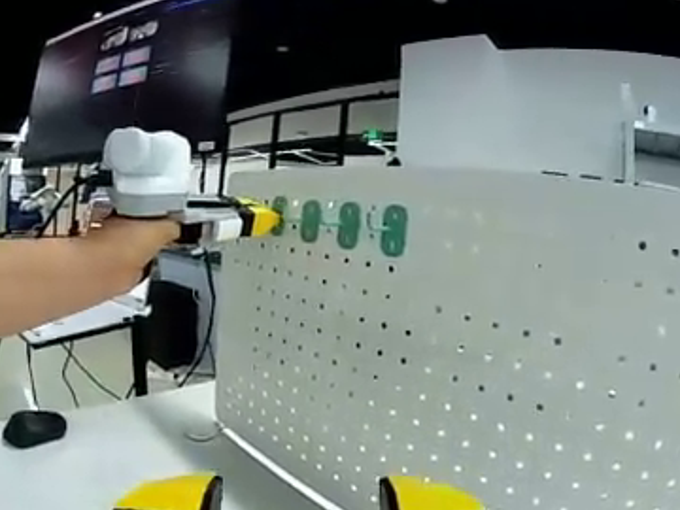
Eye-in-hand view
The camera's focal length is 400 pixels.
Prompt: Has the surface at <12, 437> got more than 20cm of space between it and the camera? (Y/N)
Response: Y

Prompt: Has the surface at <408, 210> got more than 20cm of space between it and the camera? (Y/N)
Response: Y

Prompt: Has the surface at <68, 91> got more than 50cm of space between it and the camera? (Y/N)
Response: Y

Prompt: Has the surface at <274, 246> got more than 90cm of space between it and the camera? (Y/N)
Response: N

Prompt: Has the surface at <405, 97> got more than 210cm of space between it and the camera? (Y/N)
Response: Y

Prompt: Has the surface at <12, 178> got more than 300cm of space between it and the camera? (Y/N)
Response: Y

